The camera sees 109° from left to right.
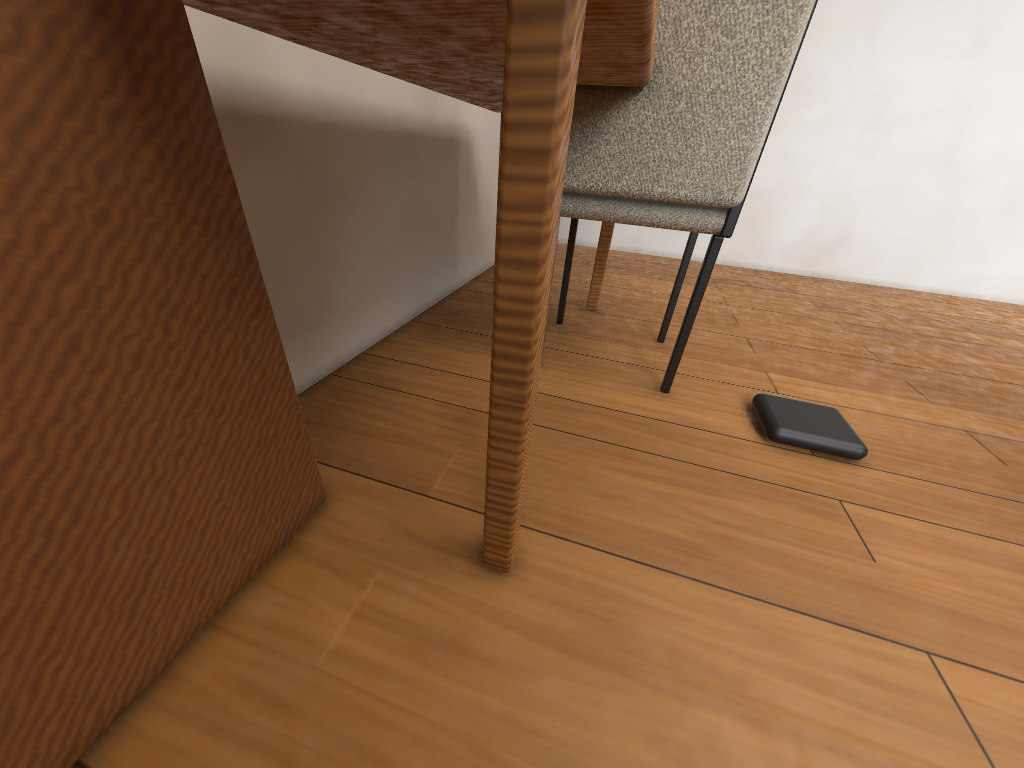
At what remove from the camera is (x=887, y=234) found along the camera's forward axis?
233.2cm

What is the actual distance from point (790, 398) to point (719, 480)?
542mm

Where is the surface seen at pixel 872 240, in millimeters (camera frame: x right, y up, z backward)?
(2323, 925, -2368)

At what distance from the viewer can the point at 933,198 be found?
2191 mm

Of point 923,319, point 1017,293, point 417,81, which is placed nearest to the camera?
point 417,81

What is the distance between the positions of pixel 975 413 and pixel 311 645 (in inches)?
72.58

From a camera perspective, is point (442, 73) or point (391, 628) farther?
point (442, 73)

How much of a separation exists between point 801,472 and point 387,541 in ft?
3.017

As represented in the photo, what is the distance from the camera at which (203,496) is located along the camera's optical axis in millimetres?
460

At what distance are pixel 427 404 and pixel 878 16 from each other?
306.0 centimetres

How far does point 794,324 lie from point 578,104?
1518 mm

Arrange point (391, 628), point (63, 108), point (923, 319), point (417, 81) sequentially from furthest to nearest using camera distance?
point (923, 319) → point (417, 81) → point (391, 628) → point (63, 108)

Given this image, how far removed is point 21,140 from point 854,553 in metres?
1.181

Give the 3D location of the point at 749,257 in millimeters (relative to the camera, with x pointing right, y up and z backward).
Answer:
(1689, 900, -2613)

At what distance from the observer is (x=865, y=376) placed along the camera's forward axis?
1.303 m

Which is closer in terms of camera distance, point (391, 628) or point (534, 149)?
point (534, 149)

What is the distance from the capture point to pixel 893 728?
1.528ft

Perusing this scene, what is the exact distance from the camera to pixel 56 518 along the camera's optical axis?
331 millimetres

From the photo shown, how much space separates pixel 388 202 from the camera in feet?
3.808

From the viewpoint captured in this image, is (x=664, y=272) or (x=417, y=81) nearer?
(x=417, y=81)

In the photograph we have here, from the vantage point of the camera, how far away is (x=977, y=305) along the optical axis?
2218 mm

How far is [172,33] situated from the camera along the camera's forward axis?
33.6 cm

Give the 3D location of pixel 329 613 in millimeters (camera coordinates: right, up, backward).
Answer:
(-265, -333, -533)
